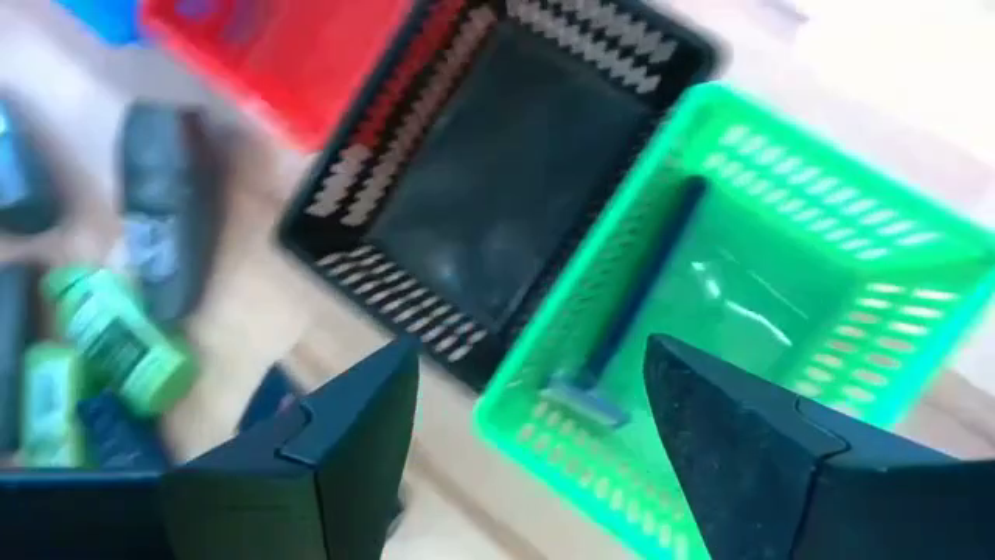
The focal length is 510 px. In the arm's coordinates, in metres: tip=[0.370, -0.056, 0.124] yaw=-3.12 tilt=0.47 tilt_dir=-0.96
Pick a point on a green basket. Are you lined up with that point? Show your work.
Green basket: pixel (824, 282)
Going straight down, the gripper lands at: (596, 330)
Error right in the image ≈ 0.097 m
Error up in the image ≈ 0.022 m
Image right, in the arm's axes = (cos(yaw), sin(yaw)) = (cos(-3.12), sin(-3.12)) = (-1.000, -0.022)
Image up, in the arm's axes = (-sin(yaw), cos(yaw)) = (0.022, -1.000)
Move = error right × image right + error up × image up = 0.097 × (-1.000, -0.022) + 0.022 × (0.022, -1.000) = (-0.097, -0.024) m
Target = tip + move = (0.370, -0.056) + (-0.097, -0.024) = (0.273, -0.080) m
Distance to move = √((-0.097)² + (-0.024)²) = 0.100 m
Lined up (within 0.02 m)? 0.100 ≥ 0.02, so no
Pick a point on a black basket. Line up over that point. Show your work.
Black basket: pixel (520, 94)
Going straight down, the gripper lands at: (596, 330)
Error right in the image ≈ -0.035 m
Error up in the image ≈ 0.114 m
Image right, in the arm's axes = (cos(yaw), sin(yaw)) = (cos(-3.12), sin(-3.12)) = (-1.000, -0.022)
Image up, in the arm's axes = (-sin(yaw), cos(yaw)) = (0.022, -1.000)
Move = error right × image right + error up × image up = -0.035 × (-1.000, -0.022) + 0.114 × (0.022, -1.000) = (0.038, -0.113) m
Target = tip + move = (0.370, -0.056) + (0.038, -0.113) = (0.408, -0.169) m
Distance to move = √(0.038² + (-0.113)²) = 0.119 m
Lined up before the move (within 0.02 m)? 0.119 ≥ 0.02, so no
